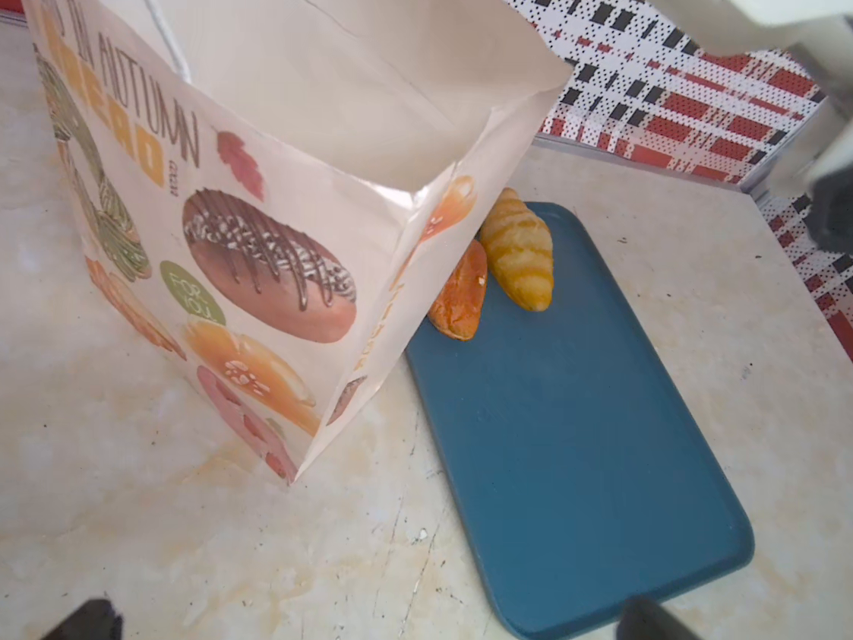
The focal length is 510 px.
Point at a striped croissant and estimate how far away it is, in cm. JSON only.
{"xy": [516, 239], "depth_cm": 48.7}
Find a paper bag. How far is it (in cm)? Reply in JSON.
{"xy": [283, 188], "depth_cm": 15.3}
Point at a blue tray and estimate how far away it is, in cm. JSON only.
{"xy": [602, 515], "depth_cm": 41.6}
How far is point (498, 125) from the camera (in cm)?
18.4
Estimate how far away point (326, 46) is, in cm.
27.2
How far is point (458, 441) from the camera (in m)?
0.41
